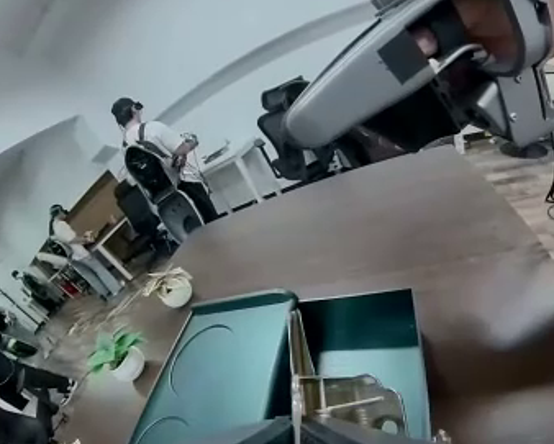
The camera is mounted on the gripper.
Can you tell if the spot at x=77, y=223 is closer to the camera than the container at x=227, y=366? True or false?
false
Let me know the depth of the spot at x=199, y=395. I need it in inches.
About 6.9 inches from the camera.
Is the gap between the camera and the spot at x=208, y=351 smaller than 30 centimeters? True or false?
true
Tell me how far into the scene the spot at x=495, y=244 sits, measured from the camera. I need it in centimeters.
I'd estimate 24.2 centimeters.
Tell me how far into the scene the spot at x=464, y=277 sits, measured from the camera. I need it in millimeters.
It's 229 millimeters away.
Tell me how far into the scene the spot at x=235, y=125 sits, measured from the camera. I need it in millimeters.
Its depth is about 2594 millimeters.
